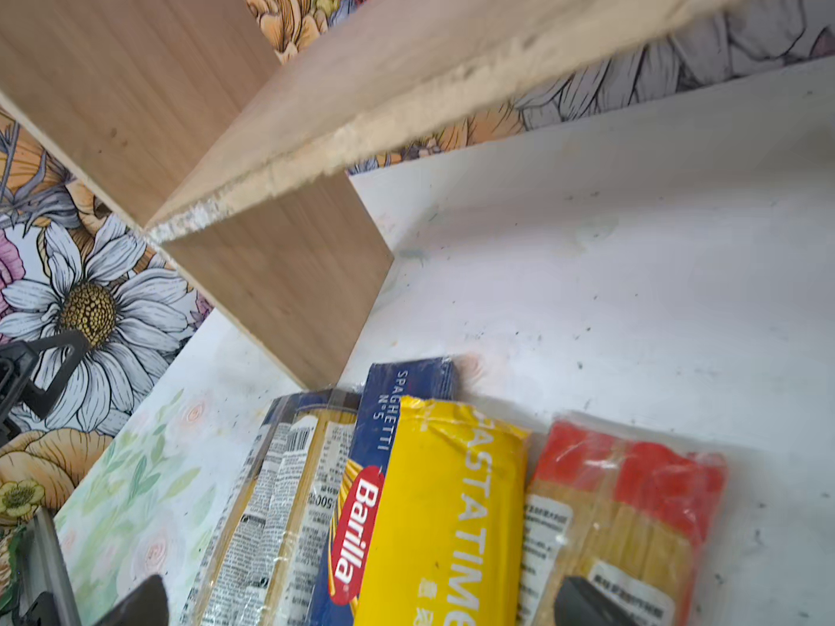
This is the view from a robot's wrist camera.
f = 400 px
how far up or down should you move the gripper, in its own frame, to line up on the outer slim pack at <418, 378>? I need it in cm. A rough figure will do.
Down: 6 cm
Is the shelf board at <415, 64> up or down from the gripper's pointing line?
Up
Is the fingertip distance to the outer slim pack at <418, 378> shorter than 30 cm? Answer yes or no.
Yes
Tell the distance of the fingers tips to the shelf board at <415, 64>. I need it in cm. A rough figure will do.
~16 cm
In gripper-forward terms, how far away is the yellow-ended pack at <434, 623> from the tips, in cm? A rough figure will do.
~6 cm
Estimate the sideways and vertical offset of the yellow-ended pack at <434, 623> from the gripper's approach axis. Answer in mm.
Right: 37 mm and down: 102 mm
